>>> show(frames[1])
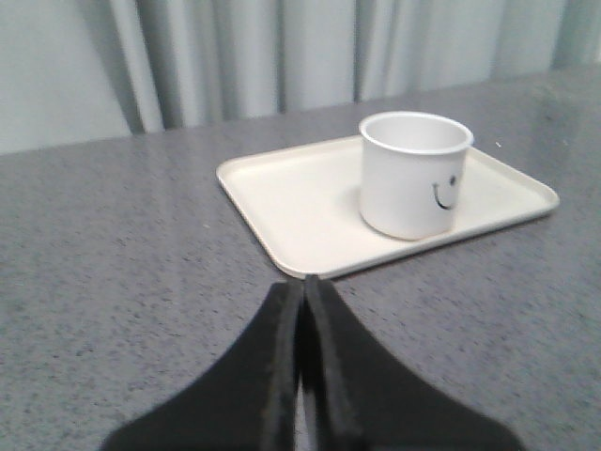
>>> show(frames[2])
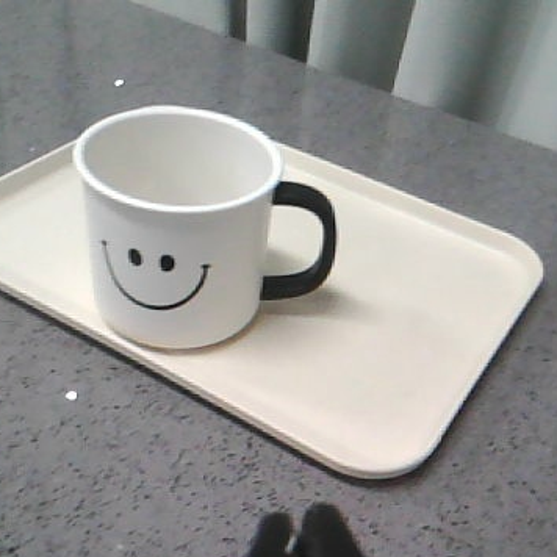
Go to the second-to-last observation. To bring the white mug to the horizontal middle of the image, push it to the left.
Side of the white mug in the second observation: left.
